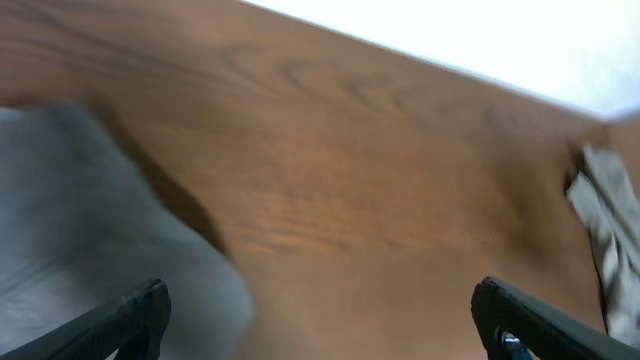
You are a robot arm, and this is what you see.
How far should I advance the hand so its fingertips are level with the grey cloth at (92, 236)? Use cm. It's 17.1 cm.
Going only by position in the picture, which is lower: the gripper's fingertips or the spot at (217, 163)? In the picture, the gripper's fingertips appear lower than the spot at (217, 163).
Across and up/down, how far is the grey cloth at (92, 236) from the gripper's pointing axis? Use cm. It's 21.0 cm to the left and 10.3 cm down in the gripper's frame.
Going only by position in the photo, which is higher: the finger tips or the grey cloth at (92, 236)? The grey cloth at (92, 236) is higher in the photo.
